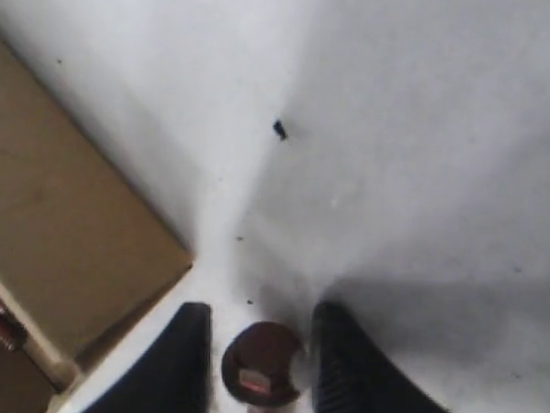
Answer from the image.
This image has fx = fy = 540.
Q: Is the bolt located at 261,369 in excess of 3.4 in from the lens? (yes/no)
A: yes
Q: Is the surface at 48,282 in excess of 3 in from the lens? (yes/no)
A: yes
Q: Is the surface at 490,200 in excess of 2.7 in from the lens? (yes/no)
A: yes
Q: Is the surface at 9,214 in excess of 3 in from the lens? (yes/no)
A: yes
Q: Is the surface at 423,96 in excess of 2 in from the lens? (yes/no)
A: yes
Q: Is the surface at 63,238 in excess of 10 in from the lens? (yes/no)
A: no
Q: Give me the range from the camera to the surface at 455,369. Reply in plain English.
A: The estimated depth of the surface at 455,369 from the camera is 4.3 in.
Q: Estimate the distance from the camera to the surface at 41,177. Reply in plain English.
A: Seen from the camera, the surface at 41,177 lies at a depth of 5.0 in.
